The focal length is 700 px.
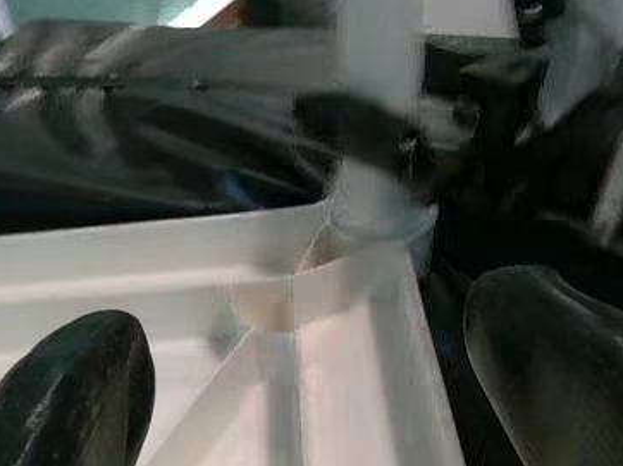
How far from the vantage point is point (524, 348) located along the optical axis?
3.56 inches

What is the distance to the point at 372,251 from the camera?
11.66 inches

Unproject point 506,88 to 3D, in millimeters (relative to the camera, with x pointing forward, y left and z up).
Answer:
(270, -72, 54)

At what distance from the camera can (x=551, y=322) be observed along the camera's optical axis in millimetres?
84

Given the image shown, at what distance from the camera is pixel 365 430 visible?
249 mm

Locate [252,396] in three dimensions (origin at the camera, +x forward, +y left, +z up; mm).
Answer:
(280, 24, -66)

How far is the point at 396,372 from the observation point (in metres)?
0.267

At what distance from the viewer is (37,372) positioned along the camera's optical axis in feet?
0.241

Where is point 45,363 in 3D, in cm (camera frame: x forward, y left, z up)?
(7.5, 2.9, -1.4)

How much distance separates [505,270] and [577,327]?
2.1 centimetres

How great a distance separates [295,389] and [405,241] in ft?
0.250

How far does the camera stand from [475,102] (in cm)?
27.6

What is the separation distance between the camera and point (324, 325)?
296 millimetres

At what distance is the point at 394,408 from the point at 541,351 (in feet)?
0.577

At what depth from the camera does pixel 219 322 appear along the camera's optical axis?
30.9 cm
